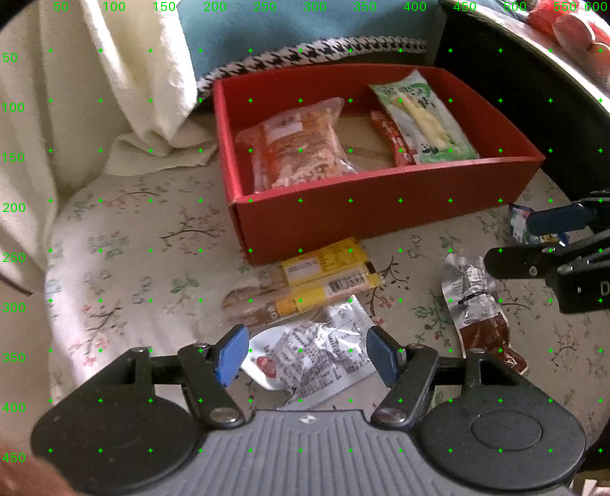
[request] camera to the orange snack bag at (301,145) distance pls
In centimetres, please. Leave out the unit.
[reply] 21.1
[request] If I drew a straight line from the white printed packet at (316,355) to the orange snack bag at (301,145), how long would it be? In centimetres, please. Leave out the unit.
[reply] 15.6
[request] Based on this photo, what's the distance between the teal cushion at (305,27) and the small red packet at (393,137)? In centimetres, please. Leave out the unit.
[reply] 14.9
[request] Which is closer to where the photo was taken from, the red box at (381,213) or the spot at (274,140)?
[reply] red box at (381,213)
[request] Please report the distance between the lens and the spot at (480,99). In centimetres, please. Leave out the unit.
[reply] 23.7
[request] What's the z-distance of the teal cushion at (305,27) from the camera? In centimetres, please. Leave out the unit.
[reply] 21.1
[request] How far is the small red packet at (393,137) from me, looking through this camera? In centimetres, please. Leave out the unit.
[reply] 25.7
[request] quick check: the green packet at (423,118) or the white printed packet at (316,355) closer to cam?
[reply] white printed packet
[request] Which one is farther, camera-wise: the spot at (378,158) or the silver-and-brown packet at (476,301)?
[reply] spot at (378,158)
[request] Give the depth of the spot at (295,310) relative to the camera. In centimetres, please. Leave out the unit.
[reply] 17.7
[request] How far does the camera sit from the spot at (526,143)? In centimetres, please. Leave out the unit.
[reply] 19.9
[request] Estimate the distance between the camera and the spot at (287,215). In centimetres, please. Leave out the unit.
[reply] 16.6
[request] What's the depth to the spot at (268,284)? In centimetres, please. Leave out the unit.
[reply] 19.2
